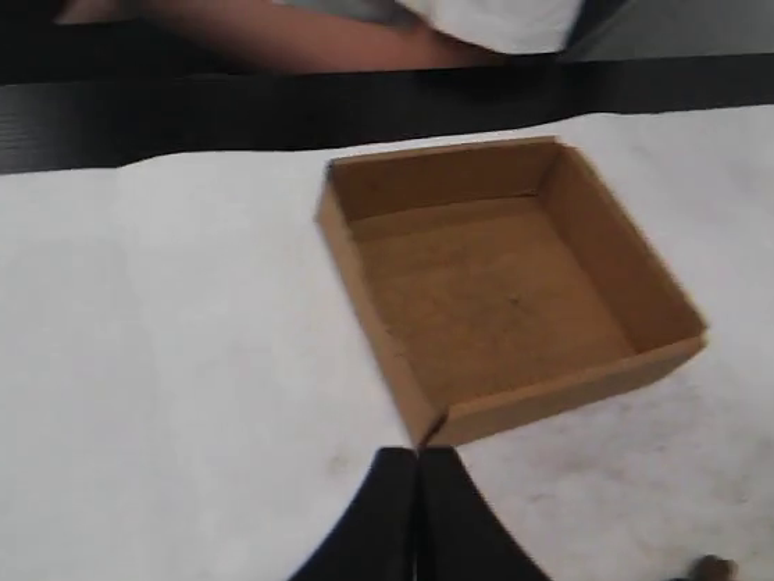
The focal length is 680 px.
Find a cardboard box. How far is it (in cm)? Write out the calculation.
Location: (512, 298)
Edge pixels: (461, 146), (567, 409)
Size in the image = √((567 − 461)² + (409 − 146)²) = 284 px
Actual size ≈ 15.5 cm
Distance from the camera = focal length × actual size / size in the image = 680 × 15.5 / 284 = 37.1 cm
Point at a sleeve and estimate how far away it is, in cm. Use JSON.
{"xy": [506, 27], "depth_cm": 49.5}
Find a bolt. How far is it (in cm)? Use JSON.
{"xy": [713, 573], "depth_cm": 29.3}
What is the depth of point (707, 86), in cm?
57.7
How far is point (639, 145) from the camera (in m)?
0.503
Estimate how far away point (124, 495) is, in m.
0.262
